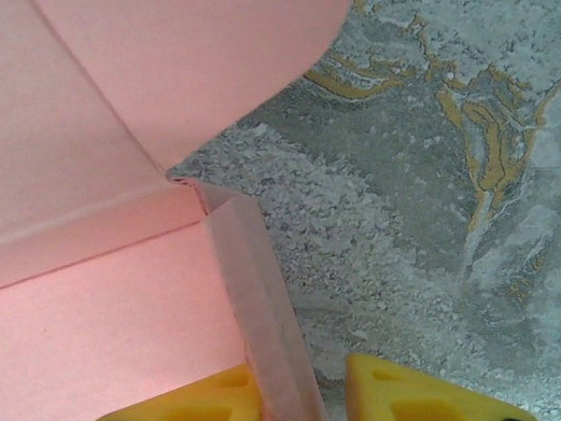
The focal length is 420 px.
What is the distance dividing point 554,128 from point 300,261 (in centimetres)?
7.1

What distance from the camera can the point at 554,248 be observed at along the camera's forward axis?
0.101 meters

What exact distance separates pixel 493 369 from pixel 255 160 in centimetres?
8.2

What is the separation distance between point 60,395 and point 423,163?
11.4 centimetres

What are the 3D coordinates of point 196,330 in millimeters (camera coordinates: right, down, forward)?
(-22, 31, 109)

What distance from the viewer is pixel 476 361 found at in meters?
0.105

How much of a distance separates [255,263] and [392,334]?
5.1 centimetres

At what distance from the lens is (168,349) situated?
11.1 cm

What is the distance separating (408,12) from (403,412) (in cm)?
8.9

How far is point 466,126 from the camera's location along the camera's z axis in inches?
3.98

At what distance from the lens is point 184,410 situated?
7.2cm

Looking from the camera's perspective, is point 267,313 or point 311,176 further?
point 311,176

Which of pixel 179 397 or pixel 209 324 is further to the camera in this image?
pixel 209 324

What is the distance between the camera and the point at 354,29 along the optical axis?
0.337 feet

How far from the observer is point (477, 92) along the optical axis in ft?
0.329

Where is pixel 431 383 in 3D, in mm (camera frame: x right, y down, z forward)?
(27, 32, 74)

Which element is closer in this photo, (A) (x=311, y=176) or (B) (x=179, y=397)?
(B) (x=179, y=397)

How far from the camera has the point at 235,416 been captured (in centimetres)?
6.7

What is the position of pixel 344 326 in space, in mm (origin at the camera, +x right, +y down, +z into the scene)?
(17, 30, 108)

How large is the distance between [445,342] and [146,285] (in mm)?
78

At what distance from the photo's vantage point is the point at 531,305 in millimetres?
102
